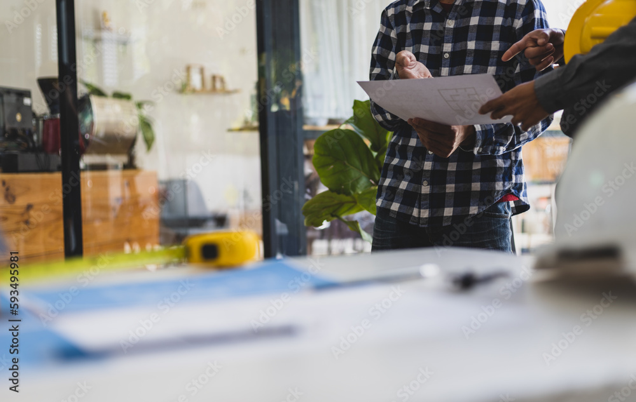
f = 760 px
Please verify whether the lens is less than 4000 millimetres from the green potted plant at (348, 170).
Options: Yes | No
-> Yes
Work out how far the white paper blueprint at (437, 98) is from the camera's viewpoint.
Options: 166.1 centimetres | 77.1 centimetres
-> 166.1 centimetres
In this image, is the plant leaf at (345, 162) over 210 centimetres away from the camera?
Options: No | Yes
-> Yes
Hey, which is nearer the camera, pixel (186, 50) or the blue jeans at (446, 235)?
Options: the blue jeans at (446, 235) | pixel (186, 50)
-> the blue jeans at (446, 235)
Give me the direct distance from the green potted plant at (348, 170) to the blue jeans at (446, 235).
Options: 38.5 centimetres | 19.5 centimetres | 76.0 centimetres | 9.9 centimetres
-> 76.0 centimetres
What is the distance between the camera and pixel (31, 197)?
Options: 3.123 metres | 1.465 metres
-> 3.123 metres
